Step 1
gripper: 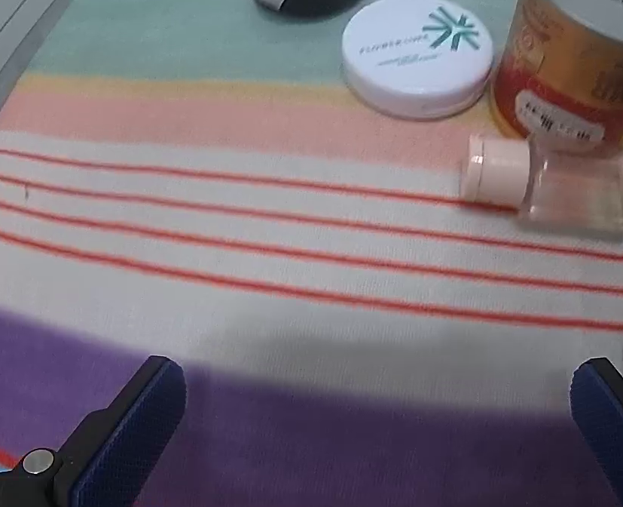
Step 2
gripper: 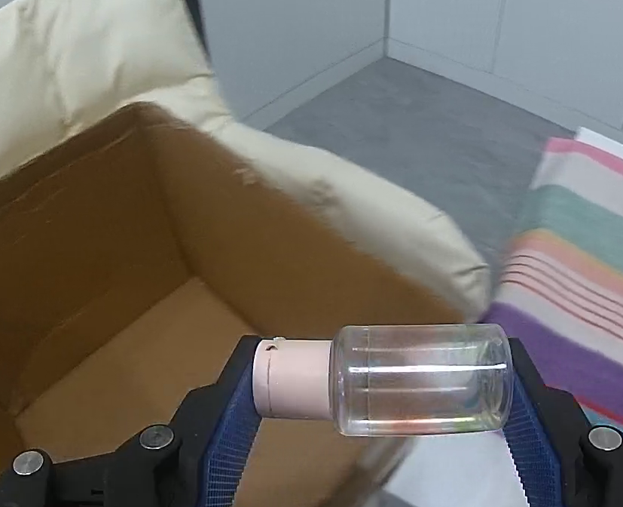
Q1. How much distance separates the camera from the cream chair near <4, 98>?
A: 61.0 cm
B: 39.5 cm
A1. B: 39.5 cm

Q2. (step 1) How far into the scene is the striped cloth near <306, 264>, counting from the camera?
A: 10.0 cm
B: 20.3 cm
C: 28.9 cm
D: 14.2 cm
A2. D: 14.2 cm

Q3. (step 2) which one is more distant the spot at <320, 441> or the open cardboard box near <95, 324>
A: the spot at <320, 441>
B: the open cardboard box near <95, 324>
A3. B: the open cardboard box near <95, 324>

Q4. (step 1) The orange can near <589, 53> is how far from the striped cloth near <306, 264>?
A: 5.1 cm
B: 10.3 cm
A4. B: 10.3 cm

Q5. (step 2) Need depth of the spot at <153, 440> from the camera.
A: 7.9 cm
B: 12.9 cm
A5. A: 7.9 cm

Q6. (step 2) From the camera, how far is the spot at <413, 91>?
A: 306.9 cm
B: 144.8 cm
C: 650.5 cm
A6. B: 144.8 cm

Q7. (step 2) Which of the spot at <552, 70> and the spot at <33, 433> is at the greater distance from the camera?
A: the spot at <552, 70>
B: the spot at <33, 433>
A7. A: the spot at <552, 70>

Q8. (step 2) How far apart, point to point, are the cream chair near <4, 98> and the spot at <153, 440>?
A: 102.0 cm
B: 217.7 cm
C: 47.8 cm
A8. C: 47.8 cm

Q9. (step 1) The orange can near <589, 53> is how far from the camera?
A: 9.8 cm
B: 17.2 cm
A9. A: 9.8 cm

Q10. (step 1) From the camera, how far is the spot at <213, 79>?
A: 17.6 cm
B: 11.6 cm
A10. A: 17.6 cm

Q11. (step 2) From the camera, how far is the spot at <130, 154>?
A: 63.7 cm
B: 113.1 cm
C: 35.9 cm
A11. C: 35.9 cm

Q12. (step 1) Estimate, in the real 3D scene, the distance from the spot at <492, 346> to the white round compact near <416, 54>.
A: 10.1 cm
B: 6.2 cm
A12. A: 10.1 cm

